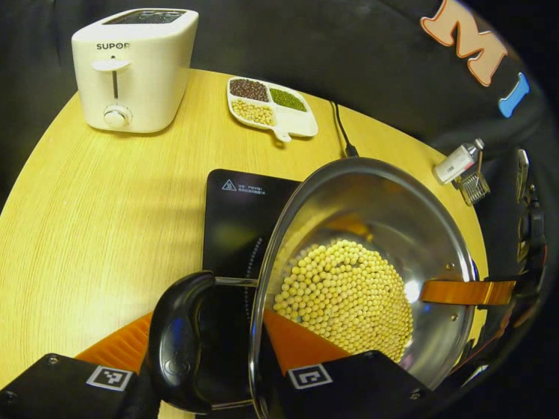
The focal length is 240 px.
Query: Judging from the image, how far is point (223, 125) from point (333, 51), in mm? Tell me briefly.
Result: The direct distance between point (223, 125) and point (333, 51) works out to 305 mm.
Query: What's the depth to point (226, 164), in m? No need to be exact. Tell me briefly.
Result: Point (226, 164) is at a depth of 0.28 m.
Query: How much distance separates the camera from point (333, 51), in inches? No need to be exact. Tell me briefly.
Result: Along the camera's viewing axis, point (333, 51) is 15 in out.
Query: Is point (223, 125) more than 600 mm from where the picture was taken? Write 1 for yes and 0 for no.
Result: 0
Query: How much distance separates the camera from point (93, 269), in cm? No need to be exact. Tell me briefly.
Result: The estimated depth of point (93, 269) from the camera is 15 cm.
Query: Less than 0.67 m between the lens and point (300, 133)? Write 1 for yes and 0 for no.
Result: 1
